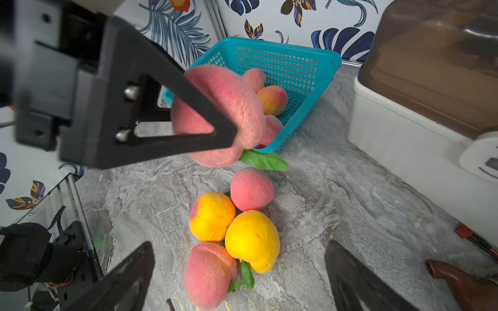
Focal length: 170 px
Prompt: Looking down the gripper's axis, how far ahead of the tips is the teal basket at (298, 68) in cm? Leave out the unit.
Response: 38.0

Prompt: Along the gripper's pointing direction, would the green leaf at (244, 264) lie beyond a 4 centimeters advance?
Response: Yes

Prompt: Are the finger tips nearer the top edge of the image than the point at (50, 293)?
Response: Yes

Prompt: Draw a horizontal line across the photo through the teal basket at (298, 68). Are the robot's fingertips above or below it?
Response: Below

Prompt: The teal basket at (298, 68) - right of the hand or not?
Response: Yes

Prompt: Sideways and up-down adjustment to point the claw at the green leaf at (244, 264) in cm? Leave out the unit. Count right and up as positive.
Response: (0.3, -15.2)

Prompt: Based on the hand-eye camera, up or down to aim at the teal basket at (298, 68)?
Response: up

